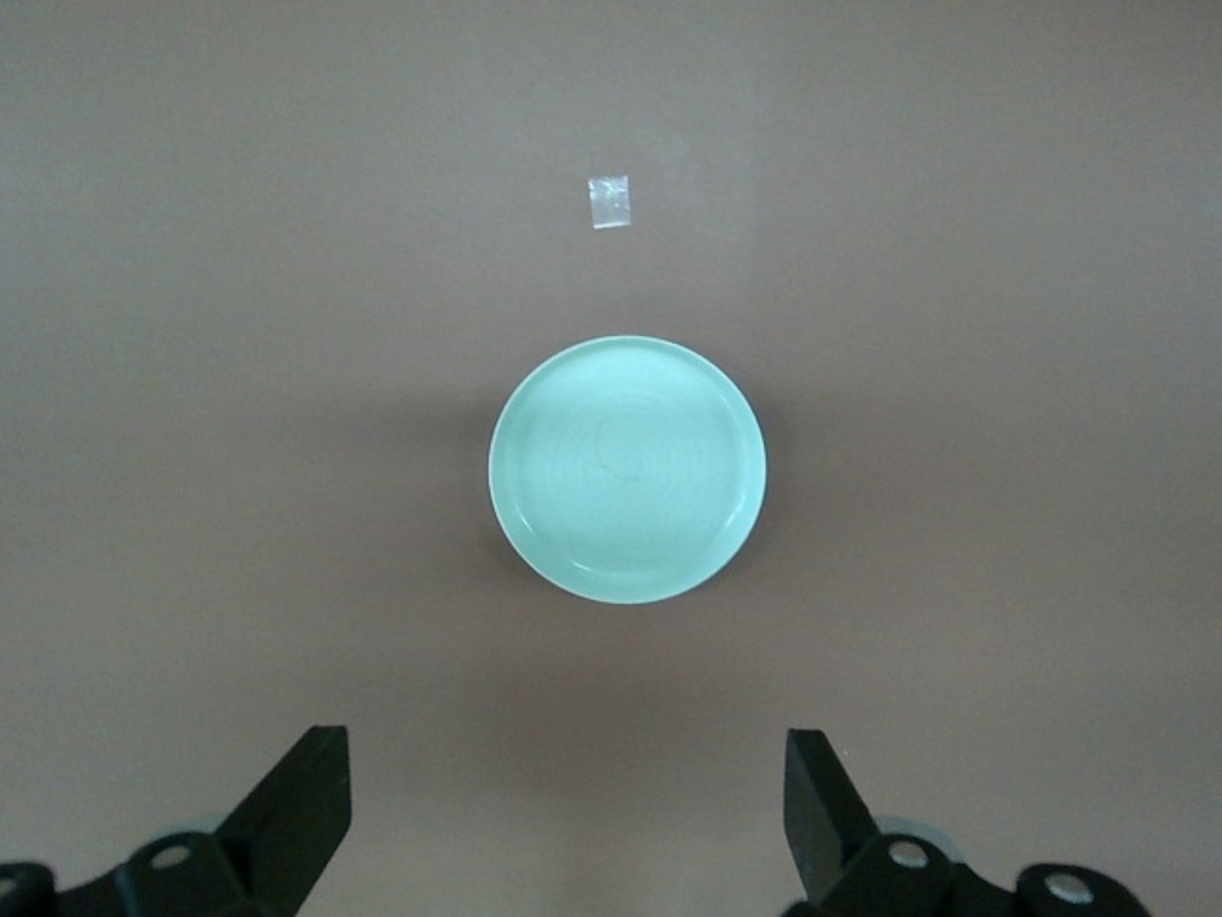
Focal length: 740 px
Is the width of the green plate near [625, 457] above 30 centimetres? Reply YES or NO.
NO

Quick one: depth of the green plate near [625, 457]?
50 centimetres

